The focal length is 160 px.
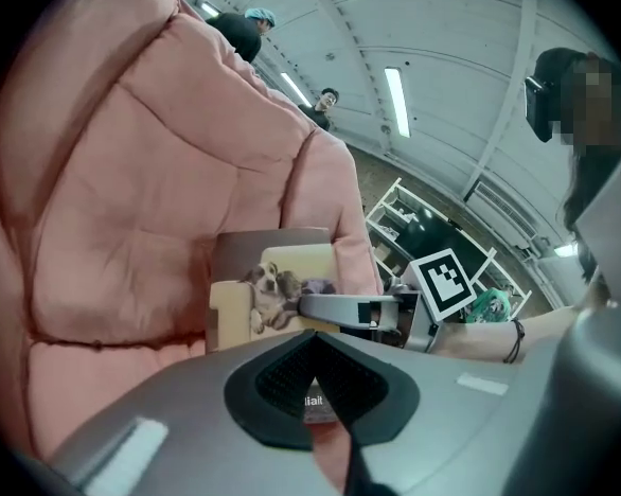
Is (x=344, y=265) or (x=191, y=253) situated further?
(x=344, y=265)

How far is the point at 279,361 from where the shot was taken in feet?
0.223

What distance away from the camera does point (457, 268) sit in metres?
0.134

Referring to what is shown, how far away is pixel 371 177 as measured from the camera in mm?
3587

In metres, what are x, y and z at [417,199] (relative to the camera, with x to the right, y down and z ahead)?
(1.869, -0.868, 2.459)

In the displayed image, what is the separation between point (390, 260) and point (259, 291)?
287.2 centimetres

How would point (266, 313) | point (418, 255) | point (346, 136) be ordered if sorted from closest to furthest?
1. point (266, 313)
2. point (418, 255)
3. point (346, 136)

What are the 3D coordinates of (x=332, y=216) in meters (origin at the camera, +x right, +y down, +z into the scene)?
(0.045, -0.065, 0.327)

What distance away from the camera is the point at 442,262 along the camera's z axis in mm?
141

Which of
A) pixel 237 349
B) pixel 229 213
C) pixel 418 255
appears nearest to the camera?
pixel 237 349

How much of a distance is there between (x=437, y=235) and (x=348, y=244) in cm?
263.0

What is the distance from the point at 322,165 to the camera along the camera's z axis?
1.142ft

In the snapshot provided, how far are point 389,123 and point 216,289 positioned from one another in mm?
3805

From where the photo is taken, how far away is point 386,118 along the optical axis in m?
2.531

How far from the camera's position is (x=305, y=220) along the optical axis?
320 millimetres

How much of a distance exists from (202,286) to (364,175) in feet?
13.838

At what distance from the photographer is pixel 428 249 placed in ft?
7.071

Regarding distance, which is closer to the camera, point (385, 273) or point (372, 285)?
point (372, 285)

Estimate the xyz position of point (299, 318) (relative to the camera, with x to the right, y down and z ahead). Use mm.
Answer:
(-11, 71, 152)

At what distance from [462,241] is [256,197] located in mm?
2920

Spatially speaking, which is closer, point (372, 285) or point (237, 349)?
point (237, 349)

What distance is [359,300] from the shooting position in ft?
0.487

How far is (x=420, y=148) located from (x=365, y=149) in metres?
1.471
